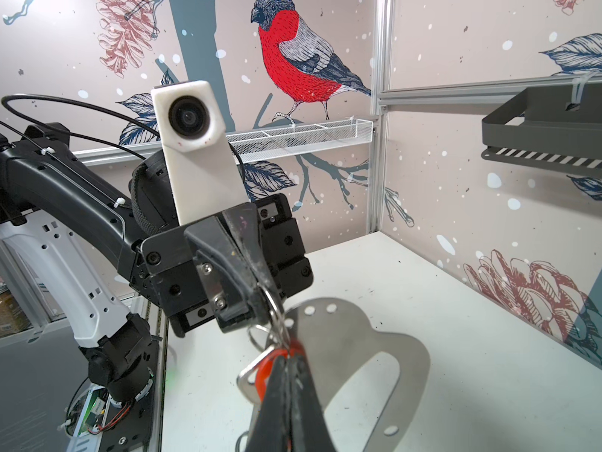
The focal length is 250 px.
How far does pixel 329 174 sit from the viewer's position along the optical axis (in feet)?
2.776

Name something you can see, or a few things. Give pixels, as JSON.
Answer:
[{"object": "keyring", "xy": [277, 316]}, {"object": "silver key", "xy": [247, 381]}]

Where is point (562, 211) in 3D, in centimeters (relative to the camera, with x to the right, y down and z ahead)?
(48.5, -2.6, 49.3)

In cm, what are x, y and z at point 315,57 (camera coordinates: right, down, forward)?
(4.0, -43.9, 70.1)

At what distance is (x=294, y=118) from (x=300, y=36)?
0.628 ft

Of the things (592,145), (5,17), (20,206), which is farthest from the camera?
(5,17)

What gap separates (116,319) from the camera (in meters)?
0.382

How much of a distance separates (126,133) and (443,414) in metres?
0.818

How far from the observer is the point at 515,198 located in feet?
1.828

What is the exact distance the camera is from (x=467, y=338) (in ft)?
1.708

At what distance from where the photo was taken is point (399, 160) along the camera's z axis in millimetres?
815

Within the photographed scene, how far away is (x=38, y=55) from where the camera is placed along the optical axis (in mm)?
484

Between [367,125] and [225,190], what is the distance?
0.667m

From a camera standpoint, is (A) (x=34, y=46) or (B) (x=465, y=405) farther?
(A) (x=34, y=46)

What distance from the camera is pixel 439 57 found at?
24.63 inches

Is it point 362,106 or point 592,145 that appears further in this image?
point 362,106

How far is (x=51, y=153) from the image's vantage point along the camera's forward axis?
0.277m

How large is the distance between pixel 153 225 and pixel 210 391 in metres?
0.354
